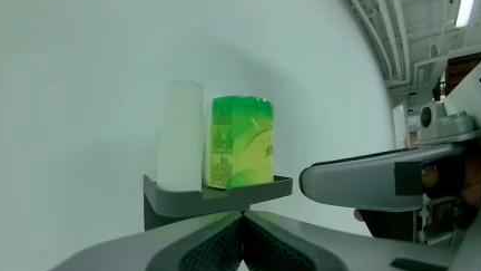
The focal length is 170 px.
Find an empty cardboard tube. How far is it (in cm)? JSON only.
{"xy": [183, 134], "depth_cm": 13.4}
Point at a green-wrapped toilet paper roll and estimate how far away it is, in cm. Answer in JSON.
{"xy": [242, 142], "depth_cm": 17.2}
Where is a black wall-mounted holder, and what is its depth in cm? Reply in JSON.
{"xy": [216, 195], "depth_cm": 14.2}
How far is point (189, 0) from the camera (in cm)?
23.1
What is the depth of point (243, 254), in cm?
9.9
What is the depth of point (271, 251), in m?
0.073
